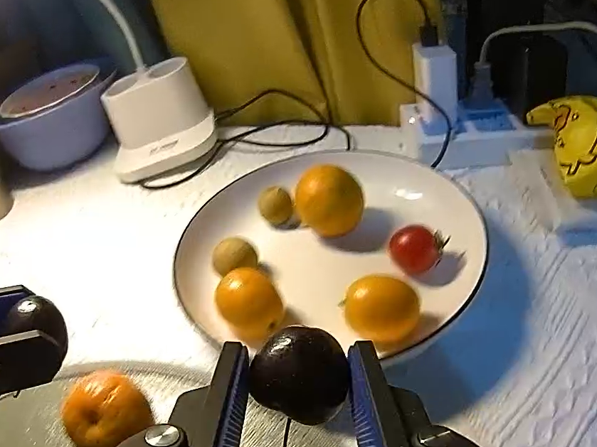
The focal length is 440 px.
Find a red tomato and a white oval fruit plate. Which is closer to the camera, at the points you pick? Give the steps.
Red tomato: pixel (415, 246), depth ≈ 22.8 cm
White oval fruit plate: pixel (312, 269), depth ≈ 25.8 cm
Comparison: 22.8 < 25.8
Closer: red tomato
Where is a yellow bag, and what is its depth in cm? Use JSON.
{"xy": [593, 160], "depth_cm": 22.6}
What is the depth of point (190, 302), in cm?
22.7
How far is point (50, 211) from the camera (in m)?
0.365
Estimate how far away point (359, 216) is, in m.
0.260
